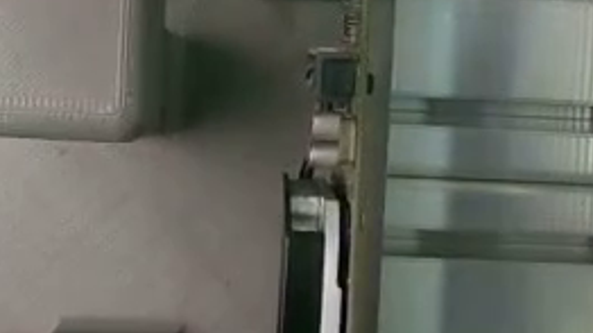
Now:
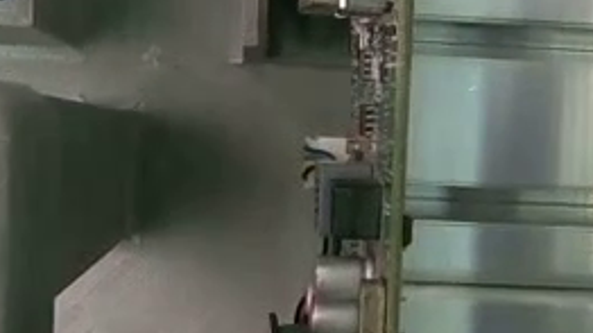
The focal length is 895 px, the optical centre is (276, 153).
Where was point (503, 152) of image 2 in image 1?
[471, 70]
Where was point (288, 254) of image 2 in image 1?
[298, 150]
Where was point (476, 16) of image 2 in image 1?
out of view
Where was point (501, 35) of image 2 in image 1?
out of view
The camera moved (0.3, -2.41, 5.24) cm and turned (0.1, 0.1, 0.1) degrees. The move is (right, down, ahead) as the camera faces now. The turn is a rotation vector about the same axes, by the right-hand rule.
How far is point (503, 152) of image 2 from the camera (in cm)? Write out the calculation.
In image 1: (471, 70)
Lens distortion: small
Without the rotation = (471, 70) rotated by (-0.1, -0.1, -0.1) degrees = (469, 71)
Parallax in y = 71 - 152 = -81 px
Pixels from centre = 71 - 153 = -82 px
Depth = (focal length * move down - pixels from centre * move ahead) / parallax = (895 * (-2.41) - (-82) * 5.24) / (-81) = (-2156.95 - (-429.68)) / (-81) = -1727.27 / (-81) = 21.3 cm
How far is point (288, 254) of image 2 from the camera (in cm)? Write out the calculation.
In image 1: (298, 150)
Lens distortion: small
Without the rotation = (298, 150) rotated by (-0.1, -0.1, -0.1) degrees = (296, 152)
Parallax in y = 152 - 254 = -102 px
Pixels from centre = 152 - 153 = -1 px
Depth = (focal length * move down - pixels from centre * move ahead) / parallax = (895 * (-2.41) - (-1) * 5.24) / (-102) = (-2156.95 - (-5.24)) / (-102) = -2151.71 / (-102) = 21.1 cm
